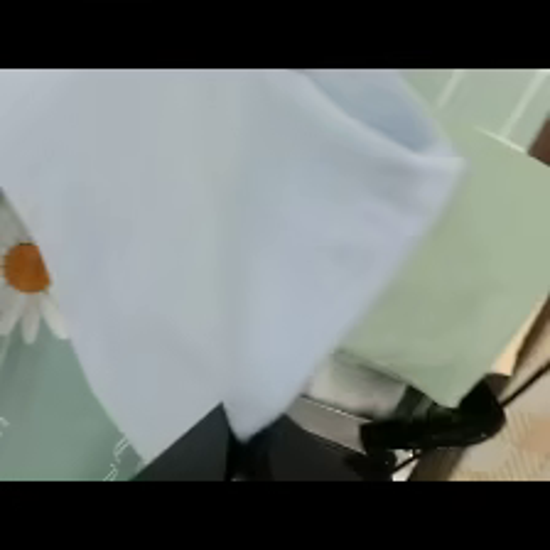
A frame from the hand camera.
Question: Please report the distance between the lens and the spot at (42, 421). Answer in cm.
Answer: approximately 47.6 centimeters

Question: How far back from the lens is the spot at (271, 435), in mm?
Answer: approximately 159 millimeters

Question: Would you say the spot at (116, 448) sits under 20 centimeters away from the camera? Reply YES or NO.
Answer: NO

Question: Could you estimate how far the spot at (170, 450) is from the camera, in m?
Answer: approximately 0.146 meters

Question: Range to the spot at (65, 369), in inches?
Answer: approximately 18.2 inches

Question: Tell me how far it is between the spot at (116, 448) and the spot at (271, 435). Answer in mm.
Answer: approximately 355 millimeters

